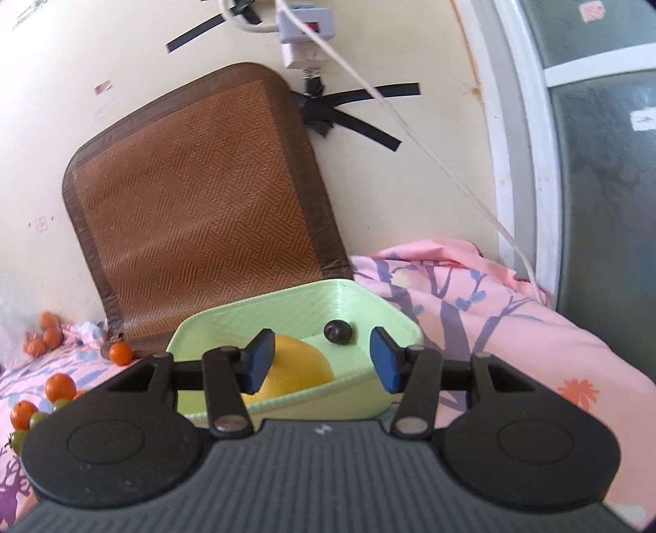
If someone slid the light green tray @ (286, 298) over to the power strip, would it travel up or down in the frame?
Answer: up
Does the small dark fruit @ (338, 332) measure more than 6 cm in width? True or false?
Answer: false
If someone slid the small dark fruit @ (338, 332) over to the power strip, would it travel up or down in the frame?
Answer: up
The location of the power strip @ (323, 21): how do I move the yellow fruit @ (299, 369) there, using the camera's left/right, up/down and forward/back? [cm]
Answer: right by 1.5 cm, then up by 33.9 cm, then forward by 11.4 cm
If the small dark fruit @ (338, 332) is the reference, is the yellow fruit @ (299, 369) closer to the camera or farther away?
Answer: closer
